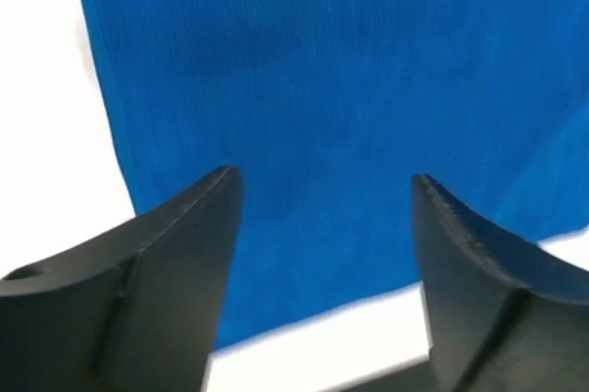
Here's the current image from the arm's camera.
[request] How far does the arm still need to advance before the fingertips are even with the blue towel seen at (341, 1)? Report lengths in mm. Just the number.
[reply] 108
[request] What side-to-side motion aligns the claw with the blue towel? Report lengths in mm. Just the number. Positive means left.
[reply] -4
